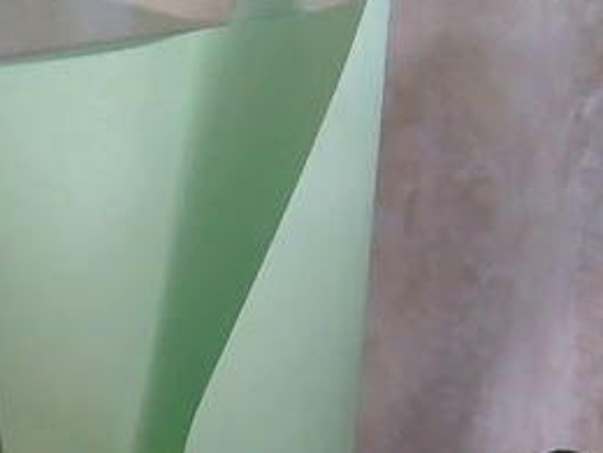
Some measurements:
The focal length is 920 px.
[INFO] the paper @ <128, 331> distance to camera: 0.090 m.
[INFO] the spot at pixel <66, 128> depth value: 0.086 m.
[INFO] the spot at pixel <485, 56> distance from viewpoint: 0.197 m.
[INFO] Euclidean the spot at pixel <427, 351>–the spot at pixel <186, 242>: 0.092 m.
